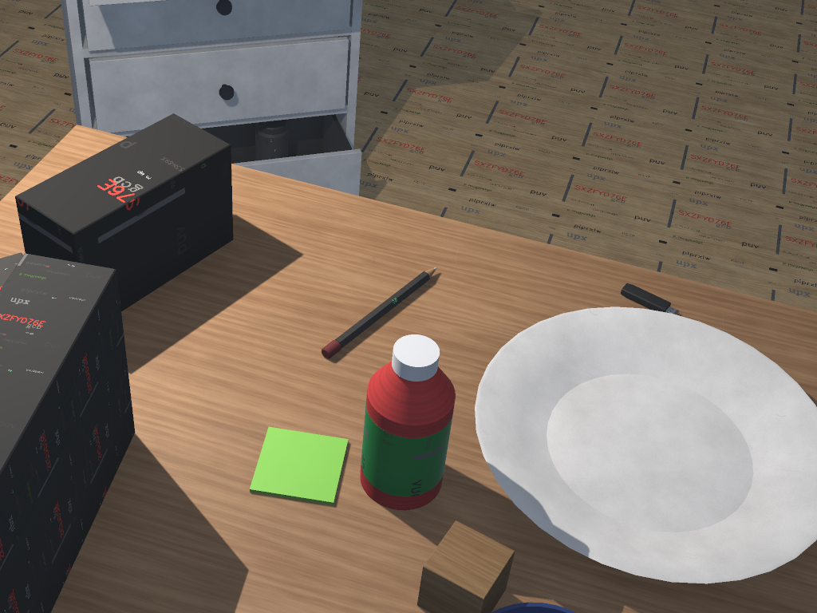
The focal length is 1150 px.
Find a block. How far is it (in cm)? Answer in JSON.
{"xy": [465, 573], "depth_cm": 71.2}
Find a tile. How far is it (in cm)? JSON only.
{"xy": [299, 465], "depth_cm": 81.6}
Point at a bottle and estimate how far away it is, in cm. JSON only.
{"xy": [407, 426], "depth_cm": 74.0}
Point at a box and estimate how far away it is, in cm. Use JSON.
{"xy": [136, 207], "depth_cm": 87.7}
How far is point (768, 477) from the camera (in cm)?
83.8
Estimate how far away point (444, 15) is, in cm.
293.0
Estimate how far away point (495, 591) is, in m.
0.723
